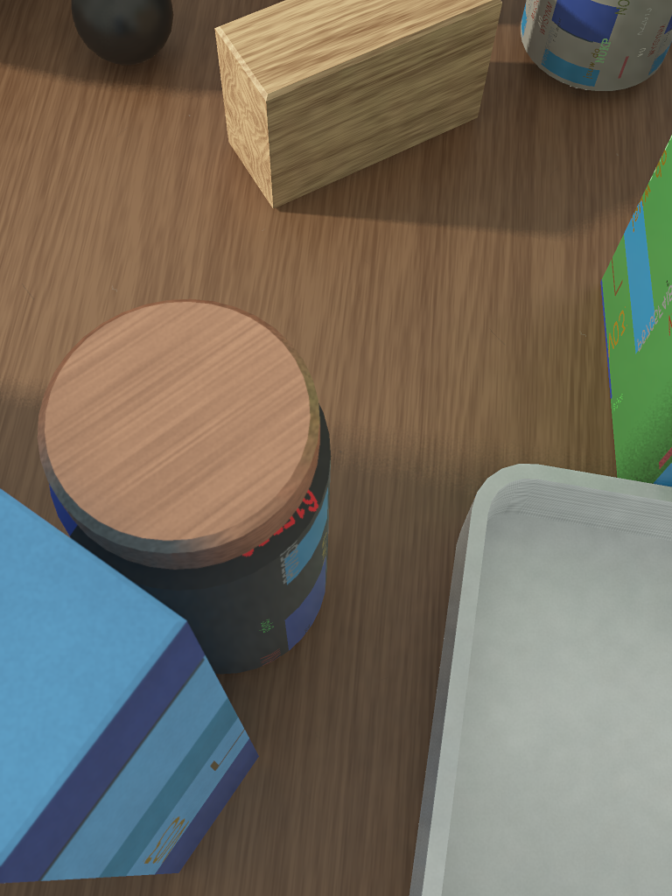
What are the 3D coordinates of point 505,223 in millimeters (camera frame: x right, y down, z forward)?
(65, -87, 366)

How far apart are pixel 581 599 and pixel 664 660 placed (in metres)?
0.03

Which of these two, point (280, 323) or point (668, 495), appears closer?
point (668, 495)

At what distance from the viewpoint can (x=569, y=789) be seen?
0.921 feet

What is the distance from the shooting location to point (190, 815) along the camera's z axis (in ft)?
0.75

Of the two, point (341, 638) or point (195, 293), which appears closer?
point (341, 638)

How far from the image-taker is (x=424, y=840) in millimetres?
255

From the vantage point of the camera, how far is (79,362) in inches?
7.87

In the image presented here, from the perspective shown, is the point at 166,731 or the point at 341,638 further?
the point at 341,638

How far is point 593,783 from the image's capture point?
0.28m

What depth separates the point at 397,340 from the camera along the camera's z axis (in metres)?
0.34

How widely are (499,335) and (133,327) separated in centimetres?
17.6

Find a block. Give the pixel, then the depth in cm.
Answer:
(348, 83), 32.8 cm

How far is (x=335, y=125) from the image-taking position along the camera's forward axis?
34.3 centimetres

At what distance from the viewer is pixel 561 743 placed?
0.938ft

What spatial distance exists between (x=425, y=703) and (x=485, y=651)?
0.080 feet

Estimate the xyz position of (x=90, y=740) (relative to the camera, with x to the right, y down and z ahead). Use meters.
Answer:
(-0.031, 0.037, 0.120)

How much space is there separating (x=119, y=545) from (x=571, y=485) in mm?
151
